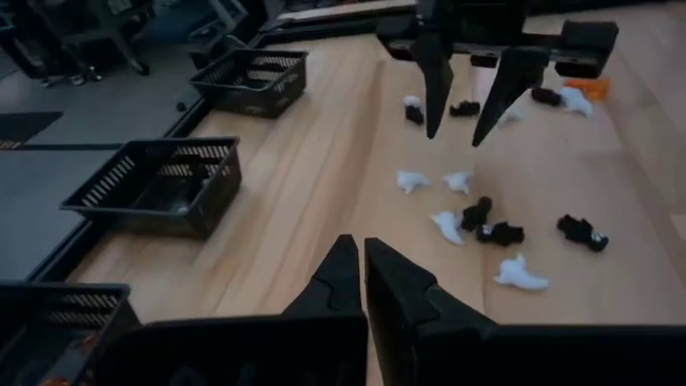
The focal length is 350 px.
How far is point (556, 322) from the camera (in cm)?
22.9
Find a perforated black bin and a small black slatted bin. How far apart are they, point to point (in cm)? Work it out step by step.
Perforated black bin: pixel (62, 320), depth: about 29.0 cm
Small black slatted bin: pixel (161, 191), depth: about 41.2 cm
Gap in the image plane: about 11.2 cm
Depth gap = 41.2 - 29.0 = 12.2 cm
Total distance = sqrt(gap in the image plane^2 + depth gap^2) = sqrt(11.2^2 + 12.2^2) = 16.6 cm
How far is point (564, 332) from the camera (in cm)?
3.8
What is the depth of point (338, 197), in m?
0.351
